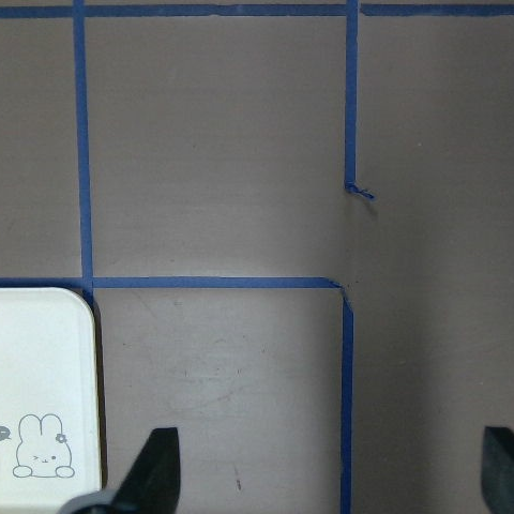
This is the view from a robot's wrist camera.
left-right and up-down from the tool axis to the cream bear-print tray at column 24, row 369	left 10.6 inches; down 3.1 inches
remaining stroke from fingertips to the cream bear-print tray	11.7 inches
